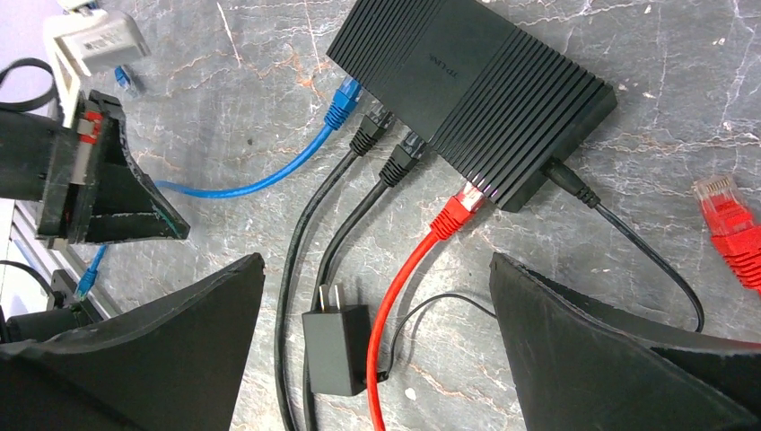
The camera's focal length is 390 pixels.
Horizontal side of the red plug where the fingertips appear: left
Which way the red plug moves to reach the black adapter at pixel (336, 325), left or right in the image: left.
Pushing the black adapter to the red plug moves it, in depth from the camera, closer
Vertical direction of the black adapter from the red plug in the frame: down
